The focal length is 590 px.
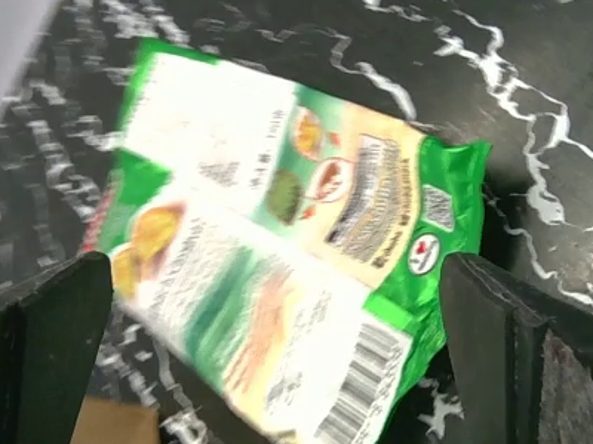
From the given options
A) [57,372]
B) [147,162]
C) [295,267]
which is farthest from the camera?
[147,162]

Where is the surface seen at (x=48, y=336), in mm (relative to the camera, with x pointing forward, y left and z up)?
(112, 47, -22)

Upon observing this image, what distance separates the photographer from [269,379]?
12.17 inches

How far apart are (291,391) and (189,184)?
0.476 ft

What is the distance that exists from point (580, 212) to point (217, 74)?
233 millimetres

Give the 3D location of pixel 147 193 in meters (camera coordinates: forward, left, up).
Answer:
(0.380, 0.097, 0.019)

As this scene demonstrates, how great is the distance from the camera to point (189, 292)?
0.351 m

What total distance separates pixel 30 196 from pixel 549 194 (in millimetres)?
448

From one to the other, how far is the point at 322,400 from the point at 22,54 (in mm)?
466

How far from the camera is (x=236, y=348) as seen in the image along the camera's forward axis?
330 mm

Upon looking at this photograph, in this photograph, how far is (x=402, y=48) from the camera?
0.311m

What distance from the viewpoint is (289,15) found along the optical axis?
0.362 metres

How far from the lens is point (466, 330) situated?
0.429 ft

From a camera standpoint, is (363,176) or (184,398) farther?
(184,398)

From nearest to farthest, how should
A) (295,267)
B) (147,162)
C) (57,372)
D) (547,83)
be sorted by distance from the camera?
1. (57,372)
2. (547,83)
3. (295,267)
4. (147,162)

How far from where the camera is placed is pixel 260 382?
0.313 meters

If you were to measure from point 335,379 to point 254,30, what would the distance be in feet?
0.748

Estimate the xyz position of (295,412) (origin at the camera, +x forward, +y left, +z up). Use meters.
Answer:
(0.295, 0.000, -0.095)

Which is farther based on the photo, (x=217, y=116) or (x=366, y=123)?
(x=217, y=116)

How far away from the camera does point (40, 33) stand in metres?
0.550

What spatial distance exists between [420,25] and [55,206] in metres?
0.350

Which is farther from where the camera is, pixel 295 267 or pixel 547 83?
pixel 295 267

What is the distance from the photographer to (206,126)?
37.1cm
